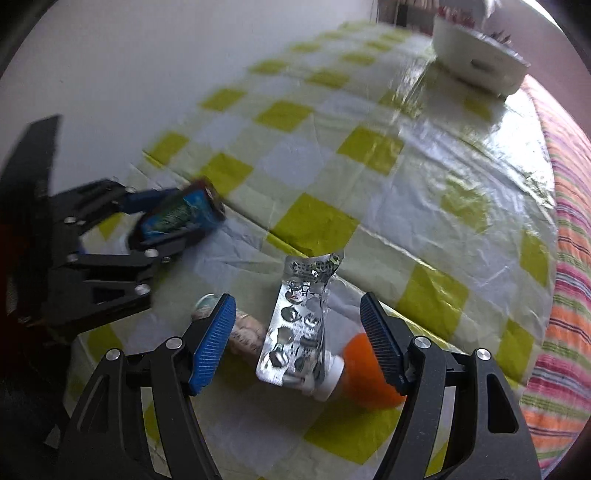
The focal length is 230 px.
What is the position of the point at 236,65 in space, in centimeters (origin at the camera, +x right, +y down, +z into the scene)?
(-11.7, -34.0, 33.0)

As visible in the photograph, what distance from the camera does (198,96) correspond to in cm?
29.5

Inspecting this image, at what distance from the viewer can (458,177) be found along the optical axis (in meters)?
0.180

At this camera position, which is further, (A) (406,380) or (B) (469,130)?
(B) (469,130)

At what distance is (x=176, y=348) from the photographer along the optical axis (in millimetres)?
69

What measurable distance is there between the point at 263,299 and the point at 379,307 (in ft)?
0.283

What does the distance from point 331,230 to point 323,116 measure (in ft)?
0.468

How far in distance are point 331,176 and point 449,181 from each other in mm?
119

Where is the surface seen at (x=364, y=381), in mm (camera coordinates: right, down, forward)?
(36, 76, 102)

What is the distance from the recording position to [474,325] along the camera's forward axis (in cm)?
12.8

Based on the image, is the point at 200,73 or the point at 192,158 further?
the point at 200,73

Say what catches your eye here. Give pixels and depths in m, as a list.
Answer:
- silver blister pack (299, 328): 0.123 m
- printed paper tube (243, 336): 0.124 m
- white-capped orange bottle (366, 373): 0.104 m

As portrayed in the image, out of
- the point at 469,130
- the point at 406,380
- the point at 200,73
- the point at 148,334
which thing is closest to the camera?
the point at 406,380

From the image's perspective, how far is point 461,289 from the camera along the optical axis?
0.142 meters

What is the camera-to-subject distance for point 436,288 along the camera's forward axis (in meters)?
0.146

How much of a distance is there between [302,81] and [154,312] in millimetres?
332

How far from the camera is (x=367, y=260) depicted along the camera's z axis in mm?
160

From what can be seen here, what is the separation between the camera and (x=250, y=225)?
0.182 meters
